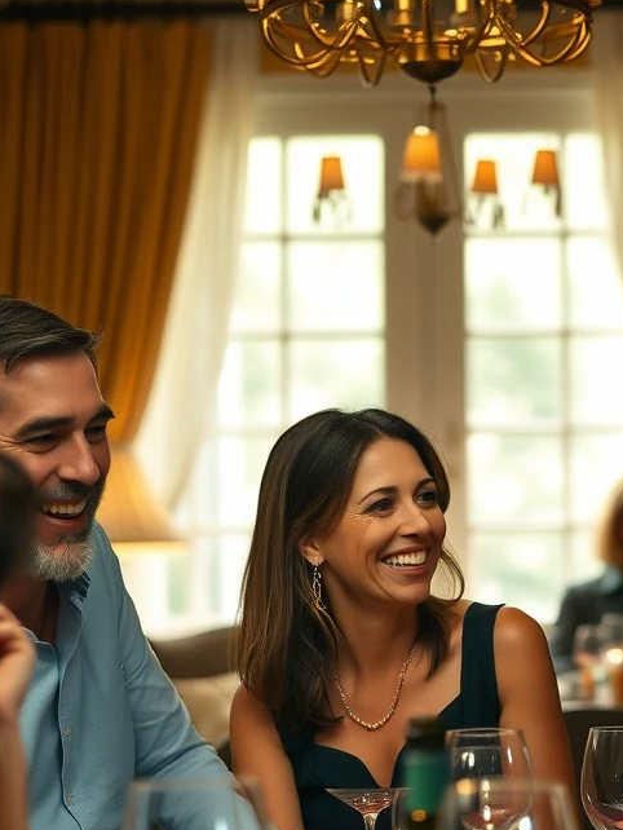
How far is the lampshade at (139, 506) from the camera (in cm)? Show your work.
Edges: (112, 449), (171, 548)
Real size: about 39.5 cm
Size in pixels = sqrt((171 - 112)^2 + (548 - 449)^2) = 115 px
Focal length: about 1790 px
Distance from the camera = focal length * real size / size in pixels = 1790 * 39.5 / 115 = 614.8 cm
